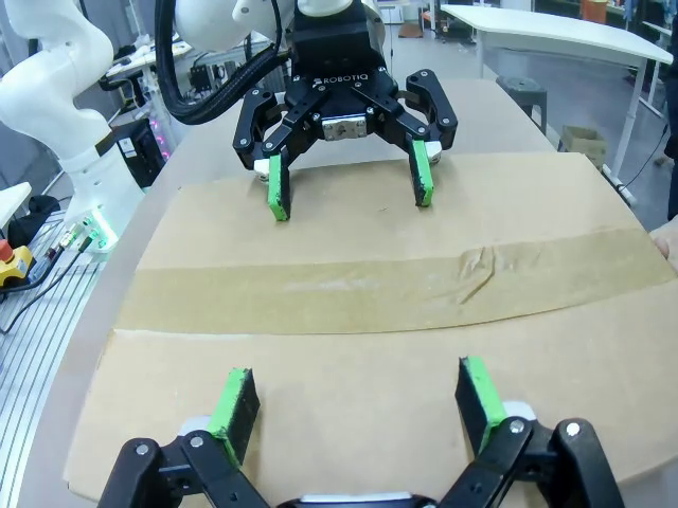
What depth would a depth sensor at the camera report for point (575, 277)? Answer: 19 centimeters
Is point (139, 331) more than 10 centimeters from where the picture was taken? Answer: Yes
Estimate, in the real 3D scene, the distance from point (139, 331) to point (339, 57). Answer: 22 centimeters
How far back from the lens is point (655, 203)? Answer: 168 centimeters
camera to point (179, 162) longer than camera to point (352, 58)? Answer: Yes
Can you estimate how far point (487, 303) is from point (575, 277)? Answer: 6 centimeters
At what distance from the camera does point (339, 57) appear? Answer: 25 centimeters
Using depth, how far is point (179, 162) from point (352, 58)? Answer: 41 centimeters
